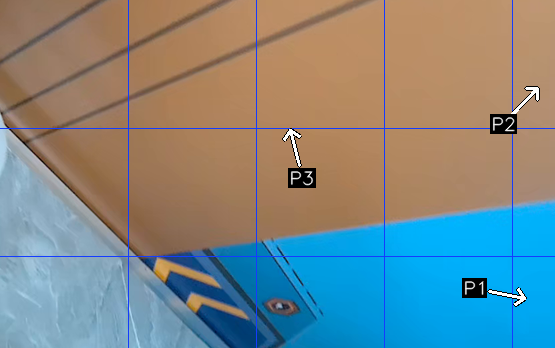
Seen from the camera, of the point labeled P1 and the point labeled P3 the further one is the point labeled P1.
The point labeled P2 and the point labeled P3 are 14.7 cm apart.
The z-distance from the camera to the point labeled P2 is 32.9 cm.
